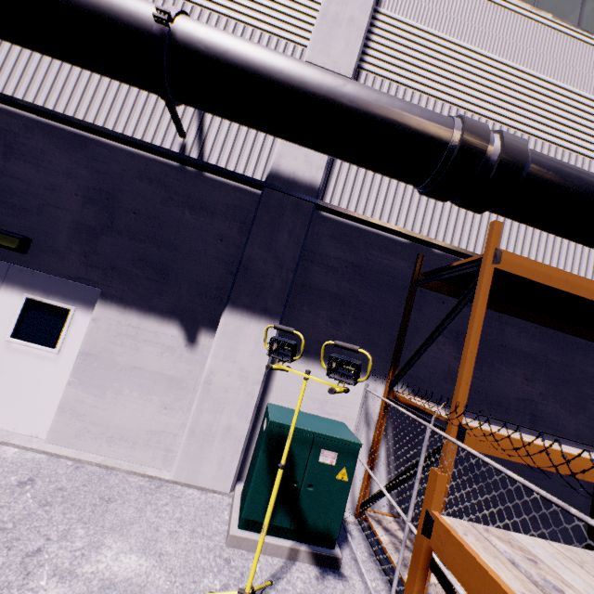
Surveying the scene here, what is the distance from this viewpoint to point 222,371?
15.8 feet

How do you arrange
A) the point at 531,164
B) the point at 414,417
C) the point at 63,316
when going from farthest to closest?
the point at 63,316 > the point at 531,164 > the point at 414,417

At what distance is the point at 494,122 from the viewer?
618 centimetres

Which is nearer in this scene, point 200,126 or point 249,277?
point 249,277

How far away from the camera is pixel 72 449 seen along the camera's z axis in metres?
4.62

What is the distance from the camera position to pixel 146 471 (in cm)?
462

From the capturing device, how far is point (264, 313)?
197 inches

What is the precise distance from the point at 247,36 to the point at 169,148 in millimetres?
2698

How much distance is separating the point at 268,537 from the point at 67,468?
302 centimetres

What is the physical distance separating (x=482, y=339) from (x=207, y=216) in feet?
18.4

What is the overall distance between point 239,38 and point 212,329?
166 inches

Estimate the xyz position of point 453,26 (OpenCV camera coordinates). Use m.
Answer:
(3.30, -5.71, 6.27)

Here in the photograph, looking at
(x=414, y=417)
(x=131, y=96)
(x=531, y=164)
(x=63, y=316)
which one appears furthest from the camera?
(x=131, y=96)

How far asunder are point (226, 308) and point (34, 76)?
203 inches

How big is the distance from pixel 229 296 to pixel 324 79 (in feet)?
11.3

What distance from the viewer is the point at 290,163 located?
5297mm

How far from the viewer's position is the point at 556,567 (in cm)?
118

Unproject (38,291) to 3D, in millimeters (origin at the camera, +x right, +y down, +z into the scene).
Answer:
(-4219, -83, 4848)

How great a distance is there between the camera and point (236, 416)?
15.7ft

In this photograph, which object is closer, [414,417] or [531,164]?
[414,417]

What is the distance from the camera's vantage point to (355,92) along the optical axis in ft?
13.3

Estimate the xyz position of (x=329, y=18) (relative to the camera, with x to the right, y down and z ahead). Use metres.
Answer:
(0.63, -5.32, 5.67)

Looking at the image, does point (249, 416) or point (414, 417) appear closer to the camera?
point (414, 417)
